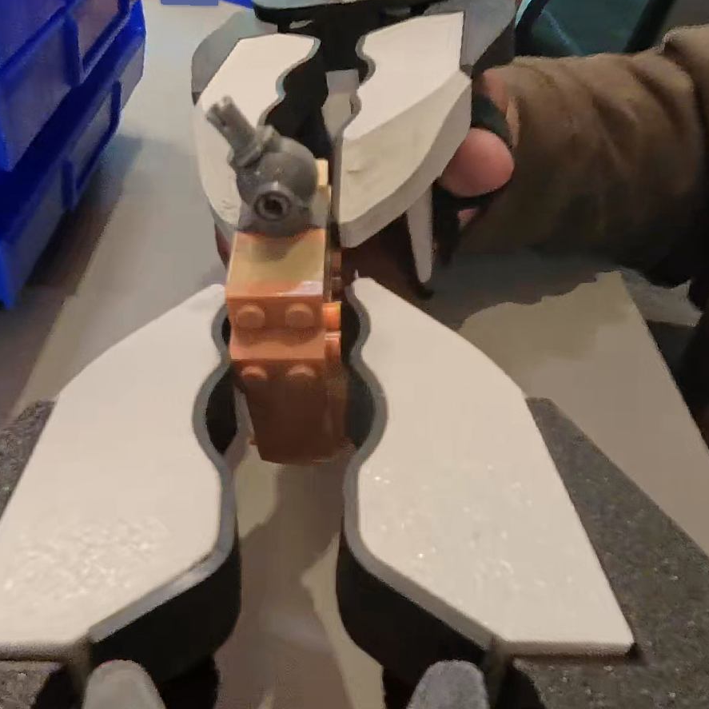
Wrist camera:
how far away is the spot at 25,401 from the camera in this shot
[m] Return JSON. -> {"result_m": 0.207}
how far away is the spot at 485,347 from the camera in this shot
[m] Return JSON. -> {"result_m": 0.307}
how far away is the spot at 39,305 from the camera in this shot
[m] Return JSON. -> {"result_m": 0.238}
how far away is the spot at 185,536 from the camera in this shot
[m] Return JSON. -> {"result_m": 0.073}
